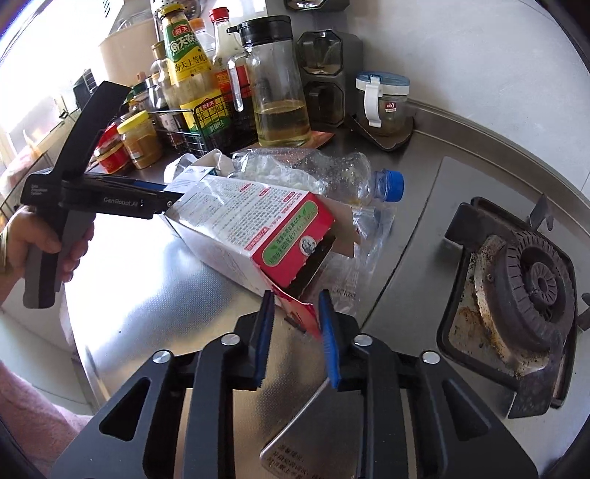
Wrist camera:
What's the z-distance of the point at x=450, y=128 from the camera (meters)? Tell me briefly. Estimated at 0.287 m.
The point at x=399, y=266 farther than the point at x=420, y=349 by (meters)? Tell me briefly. Estimated 0.046 m.
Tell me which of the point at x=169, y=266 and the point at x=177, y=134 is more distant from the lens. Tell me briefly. That would be the point at x=177, y=134.
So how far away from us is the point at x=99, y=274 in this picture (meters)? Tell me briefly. Roughly 0.206 m.
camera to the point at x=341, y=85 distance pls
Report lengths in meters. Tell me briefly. It's about 0.293 m away.
